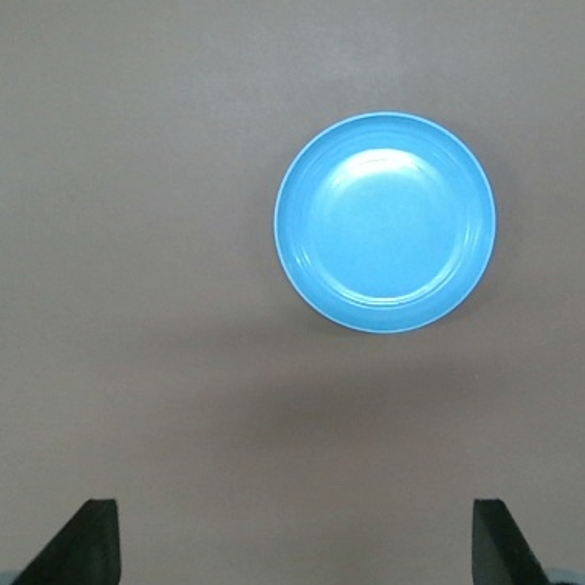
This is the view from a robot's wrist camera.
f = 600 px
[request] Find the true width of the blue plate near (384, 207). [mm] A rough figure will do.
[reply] 196 mm.
